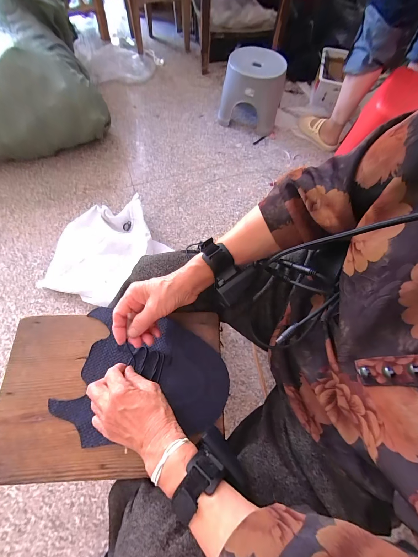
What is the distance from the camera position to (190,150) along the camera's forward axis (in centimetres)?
113.2

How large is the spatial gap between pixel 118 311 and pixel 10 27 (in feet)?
3.841

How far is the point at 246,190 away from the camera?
1.054m

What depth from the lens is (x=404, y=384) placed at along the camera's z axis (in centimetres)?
21.7

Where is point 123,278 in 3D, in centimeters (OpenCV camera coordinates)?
(-28.2, 0.1, 80.5)

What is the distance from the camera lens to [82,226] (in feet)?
2.924

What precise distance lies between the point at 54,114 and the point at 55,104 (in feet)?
0.105

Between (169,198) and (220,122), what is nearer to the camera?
(169,198)

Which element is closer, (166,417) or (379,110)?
(166,417)

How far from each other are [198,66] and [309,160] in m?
0.911

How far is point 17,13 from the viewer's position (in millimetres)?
875

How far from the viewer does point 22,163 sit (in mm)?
1066

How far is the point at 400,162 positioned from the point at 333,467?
1.199ft

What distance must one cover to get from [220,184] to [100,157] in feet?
1.845

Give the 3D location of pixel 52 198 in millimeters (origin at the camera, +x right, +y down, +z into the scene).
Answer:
(-641, -328, 1002)

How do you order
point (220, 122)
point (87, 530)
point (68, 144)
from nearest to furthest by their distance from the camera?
1. point (87, 530)
2. point (68, 144)
3. point (220, 122)

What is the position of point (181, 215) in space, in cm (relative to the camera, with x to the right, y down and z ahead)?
(-11.1, -25.5, 98.7)

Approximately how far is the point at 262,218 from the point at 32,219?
0.995 metres

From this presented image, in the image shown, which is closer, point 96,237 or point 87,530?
point 87,530

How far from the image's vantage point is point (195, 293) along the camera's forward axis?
352mm

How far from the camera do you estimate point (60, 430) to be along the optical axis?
34.5 centimetres

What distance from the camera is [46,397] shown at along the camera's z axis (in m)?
0.361

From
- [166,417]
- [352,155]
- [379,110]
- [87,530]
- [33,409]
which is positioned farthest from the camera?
[379,110]
